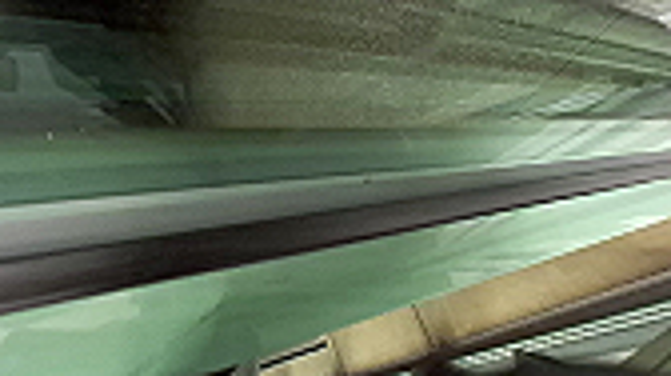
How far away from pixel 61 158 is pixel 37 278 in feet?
0.15

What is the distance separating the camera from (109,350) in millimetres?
146

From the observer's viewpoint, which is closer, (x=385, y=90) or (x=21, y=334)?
(x=21, y=334)

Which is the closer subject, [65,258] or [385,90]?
[65,258]

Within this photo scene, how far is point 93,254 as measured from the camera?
0.14m

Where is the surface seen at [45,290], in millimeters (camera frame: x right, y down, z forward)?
(-103, 36, 128)

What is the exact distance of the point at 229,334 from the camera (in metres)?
0.18

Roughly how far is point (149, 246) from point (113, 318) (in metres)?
0.03

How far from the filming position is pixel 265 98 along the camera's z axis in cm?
18.0

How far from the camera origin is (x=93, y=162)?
0.491 ft

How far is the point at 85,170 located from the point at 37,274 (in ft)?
0.14

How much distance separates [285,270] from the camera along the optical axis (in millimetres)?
171

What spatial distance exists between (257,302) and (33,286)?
0.09 metres

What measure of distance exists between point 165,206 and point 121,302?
43 millimetres

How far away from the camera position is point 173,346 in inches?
6.28

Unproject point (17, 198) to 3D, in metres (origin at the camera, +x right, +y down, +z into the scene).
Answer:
(-0.119, 0.004, 0.135)

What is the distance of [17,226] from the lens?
13.5 centimetres

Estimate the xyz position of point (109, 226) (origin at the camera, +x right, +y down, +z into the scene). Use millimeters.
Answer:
(-94, 16, 150)

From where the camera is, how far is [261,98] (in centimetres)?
17.9

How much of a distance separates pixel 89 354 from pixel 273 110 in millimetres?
130
